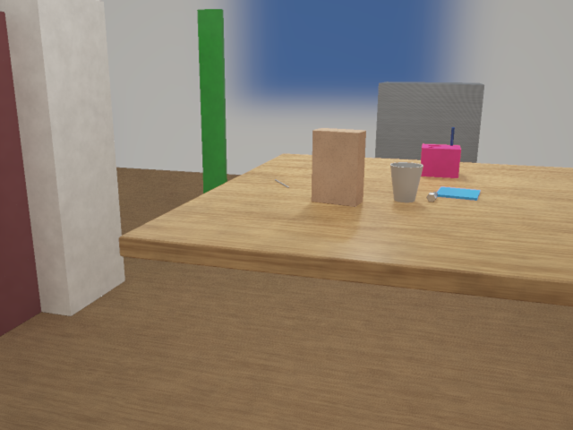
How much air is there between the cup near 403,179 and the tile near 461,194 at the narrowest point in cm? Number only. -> 5.1
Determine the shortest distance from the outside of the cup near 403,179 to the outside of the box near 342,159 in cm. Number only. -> 5.0
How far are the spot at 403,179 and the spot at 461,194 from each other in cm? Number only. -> 13.6
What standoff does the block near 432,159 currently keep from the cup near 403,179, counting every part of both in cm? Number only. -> 21.7
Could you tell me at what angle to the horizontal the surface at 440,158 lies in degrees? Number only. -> 90
